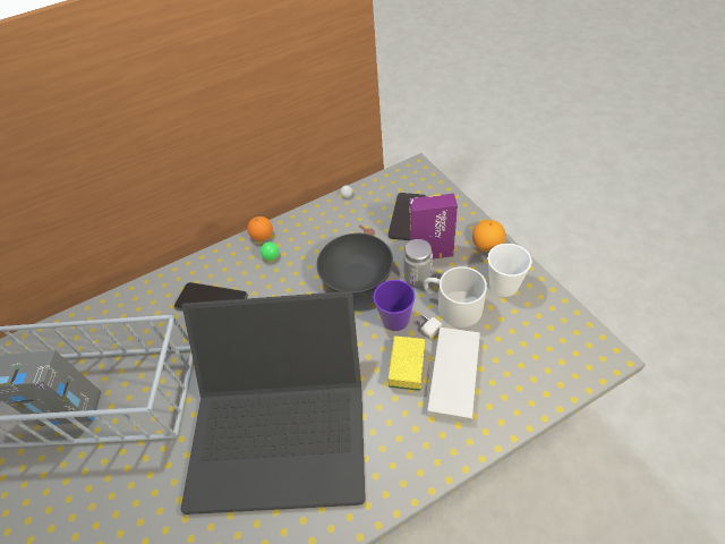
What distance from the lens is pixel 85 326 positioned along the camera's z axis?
110.5 cm

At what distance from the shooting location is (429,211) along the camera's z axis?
40.20 inches

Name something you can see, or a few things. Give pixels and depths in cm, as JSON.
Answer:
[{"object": "plug", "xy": [431, 326], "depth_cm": 100.8}, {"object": "cup", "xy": [393, 302], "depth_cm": 104.8}, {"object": "bowl", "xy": [355, 263], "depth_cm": 114.6}, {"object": "mug", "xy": [460, 290], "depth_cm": 107.2}]

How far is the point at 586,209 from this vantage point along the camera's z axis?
7.679 ft

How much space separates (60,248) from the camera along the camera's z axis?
1.301m

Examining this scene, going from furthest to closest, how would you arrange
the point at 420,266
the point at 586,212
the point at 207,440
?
the point at 586,212 > the point at 420,266 > the point at 207,440

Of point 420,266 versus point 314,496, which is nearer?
point 314,496

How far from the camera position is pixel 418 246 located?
1.041 m

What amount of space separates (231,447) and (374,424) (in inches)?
10.08

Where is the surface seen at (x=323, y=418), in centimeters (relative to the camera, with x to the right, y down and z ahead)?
(-7.1, 26.5, 91.4)

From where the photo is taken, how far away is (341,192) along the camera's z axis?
1.270m

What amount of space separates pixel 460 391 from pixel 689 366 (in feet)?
4.451

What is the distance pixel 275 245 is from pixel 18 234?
2.078ft

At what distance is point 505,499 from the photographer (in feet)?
5.254

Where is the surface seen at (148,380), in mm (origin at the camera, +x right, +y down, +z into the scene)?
(-426, 216, 1009)

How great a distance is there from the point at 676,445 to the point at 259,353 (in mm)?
1478

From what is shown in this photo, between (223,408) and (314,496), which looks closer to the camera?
(314,496)

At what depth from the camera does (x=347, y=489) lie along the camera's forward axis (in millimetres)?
836
